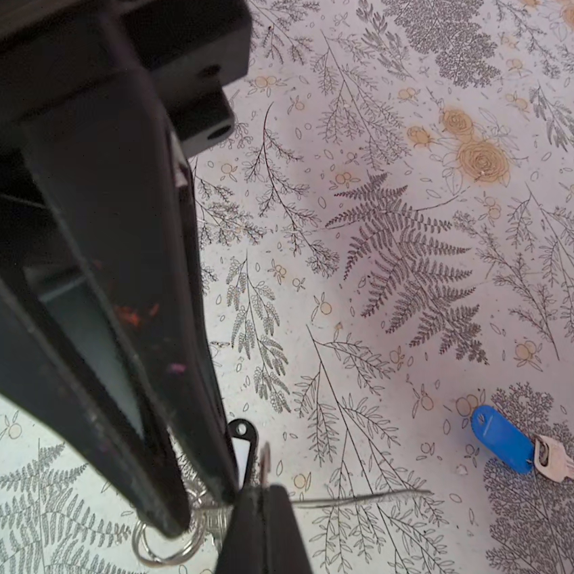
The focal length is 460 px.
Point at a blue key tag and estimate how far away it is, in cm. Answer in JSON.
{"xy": [498, 434], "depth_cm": 28.6}
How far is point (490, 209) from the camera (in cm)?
36.8
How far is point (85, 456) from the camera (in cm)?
8.5
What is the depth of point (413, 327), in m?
0.32
